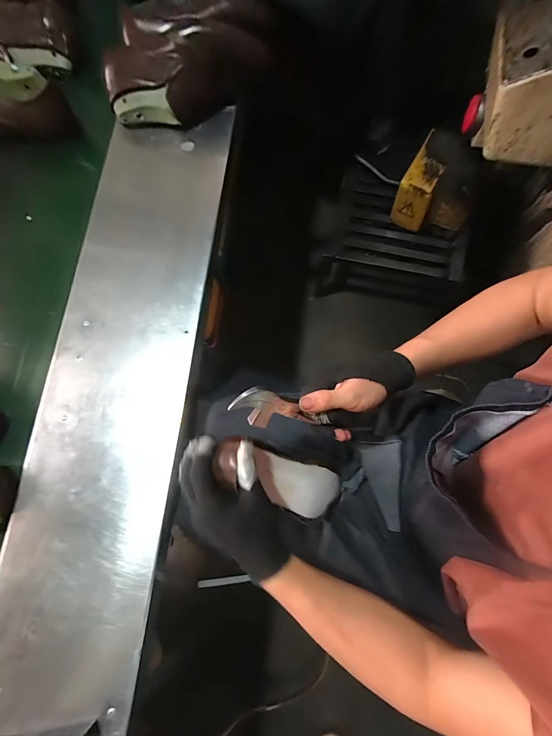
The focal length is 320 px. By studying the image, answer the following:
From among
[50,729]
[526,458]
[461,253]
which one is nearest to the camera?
[526,458]

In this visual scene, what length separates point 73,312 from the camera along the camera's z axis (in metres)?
0.54

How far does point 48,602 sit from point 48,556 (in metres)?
0.06

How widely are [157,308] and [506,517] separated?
0.54 metres

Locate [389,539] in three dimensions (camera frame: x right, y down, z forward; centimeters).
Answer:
(16.9, 26.0, 44.0)

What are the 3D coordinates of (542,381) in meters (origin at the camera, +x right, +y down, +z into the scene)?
(0.232, 0.015, 0.274)

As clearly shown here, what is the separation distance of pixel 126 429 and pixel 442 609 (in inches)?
20.98

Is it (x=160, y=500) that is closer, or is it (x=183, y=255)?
(x=160, y=500)

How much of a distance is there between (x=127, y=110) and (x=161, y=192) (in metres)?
0.14

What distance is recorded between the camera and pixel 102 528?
1.412 feet

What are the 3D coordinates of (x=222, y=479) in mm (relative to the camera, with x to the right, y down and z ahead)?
(-58, 123, 326)

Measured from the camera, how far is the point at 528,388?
0.29 m

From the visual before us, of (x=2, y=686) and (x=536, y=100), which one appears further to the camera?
(x=536, y=100)

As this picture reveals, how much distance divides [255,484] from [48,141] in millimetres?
830

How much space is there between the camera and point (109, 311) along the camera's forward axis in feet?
1.80

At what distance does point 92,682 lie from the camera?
1.201 feet

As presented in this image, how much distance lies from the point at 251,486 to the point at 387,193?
1189 mm

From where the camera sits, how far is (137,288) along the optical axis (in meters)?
0.57

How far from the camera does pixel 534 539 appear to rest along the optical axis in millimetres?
221

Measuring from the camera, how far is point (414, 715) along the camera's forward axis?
10.52 inches

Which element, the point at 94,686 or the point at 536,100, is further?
the point at 536,100

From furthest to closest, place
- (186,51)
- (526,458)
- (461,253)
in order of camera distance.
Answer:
(461,253) > (186,51) > (526,458)

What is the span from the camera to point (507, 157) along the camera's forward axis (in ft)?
2.30
